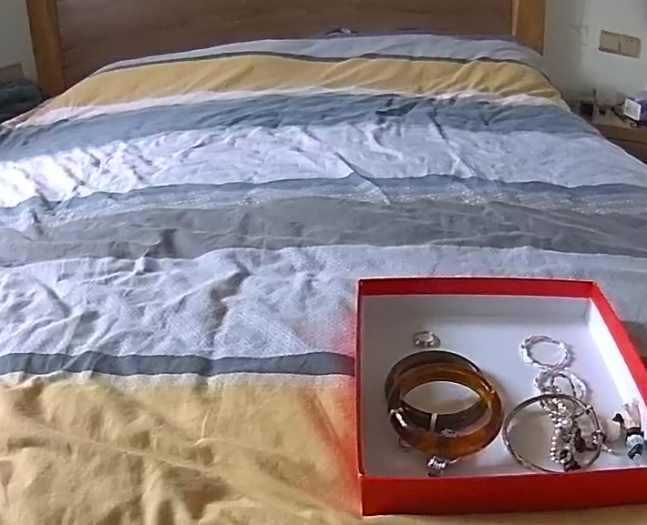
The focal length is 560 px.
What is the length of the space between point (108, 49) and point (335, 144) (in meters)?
1.365

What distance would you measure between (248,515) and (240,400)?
4.10 inches

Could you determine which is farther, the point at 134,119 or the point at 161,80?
the point at 161,80

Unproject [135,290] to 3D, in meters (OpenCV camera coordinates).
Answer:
(-0.187, 0.022, 0.540)

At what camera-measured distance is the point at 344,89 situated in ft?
4.733

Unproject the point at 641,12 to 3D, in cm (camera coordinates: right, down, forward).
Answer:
(117.4, -105.6, 178.0)

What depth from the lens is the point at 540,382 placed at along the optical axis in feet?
1.280

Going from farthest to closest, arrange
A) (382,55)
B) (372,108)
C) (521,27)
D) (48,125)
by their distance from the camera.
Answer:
(521,27), (382,55), (48,125), (372,108)

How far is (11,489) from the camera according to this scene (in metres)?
0.309

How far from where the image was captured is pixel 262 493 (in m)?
0.311

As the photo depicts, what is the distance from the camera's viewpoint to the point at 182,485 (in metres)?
0.317

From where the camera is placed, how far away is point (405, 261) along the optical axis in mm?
548

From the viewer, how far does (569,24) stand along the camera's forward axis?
1.840 metres

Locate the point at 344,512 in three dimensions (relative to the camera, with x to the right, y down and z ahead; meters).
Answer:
(0.012, 0.142, 0.298)

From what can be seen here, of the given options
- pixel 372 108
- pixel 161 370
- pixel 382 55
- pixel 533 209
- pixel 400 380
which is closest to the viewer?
pixel 400 380

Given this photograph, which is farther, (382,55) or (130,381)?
(382,55)

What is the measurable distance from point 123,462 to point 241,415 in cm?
8.9

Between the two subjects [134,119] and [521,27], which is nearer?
[134,119]

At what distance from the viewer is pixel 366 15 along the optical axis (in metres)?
1.828

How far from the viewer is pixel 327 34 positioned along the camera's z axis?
1.821 metres

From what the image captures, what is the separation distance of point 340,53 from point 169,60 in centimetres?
51.3

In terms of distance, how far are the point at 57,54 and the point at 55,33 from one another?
8.8cm

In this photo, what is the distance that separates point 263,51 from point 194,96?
0.941 feet
